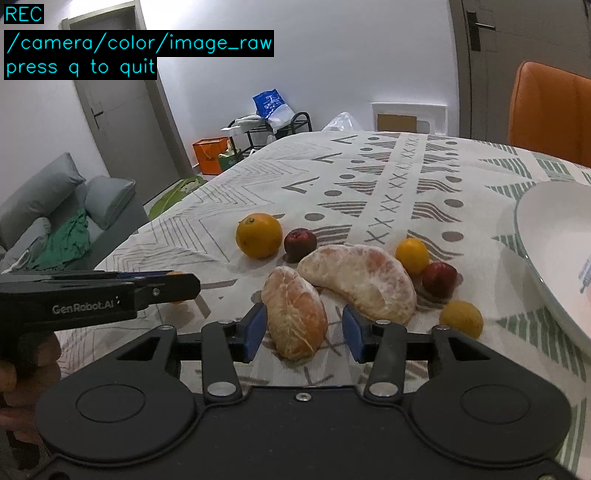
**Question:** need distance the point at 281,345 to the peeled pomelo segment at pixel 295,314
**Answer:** 19 millimetres

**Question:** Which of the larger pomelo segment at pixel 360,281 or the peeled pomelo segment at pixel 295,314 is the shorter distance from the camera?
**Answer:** The peeled pomelo segment

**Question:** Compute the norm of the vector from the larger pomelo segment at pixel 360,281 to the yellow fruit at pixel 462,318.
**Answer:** 70 millimetres

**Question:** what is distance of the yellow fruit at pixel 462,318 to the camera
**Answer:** 128 millimetres

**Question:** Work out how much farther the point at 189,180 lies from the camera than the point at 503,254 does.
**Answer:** 2375 millimetres

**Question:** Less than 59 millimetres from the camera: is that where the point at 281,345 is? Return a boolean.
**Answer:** False

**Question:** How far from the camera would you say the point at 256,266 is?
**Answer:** 227 millimetres

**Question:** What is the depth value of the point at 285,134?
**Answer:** 1831 millimetres

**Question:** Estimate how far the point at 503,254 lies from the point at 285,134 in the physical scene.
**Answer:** 1856 millimetres

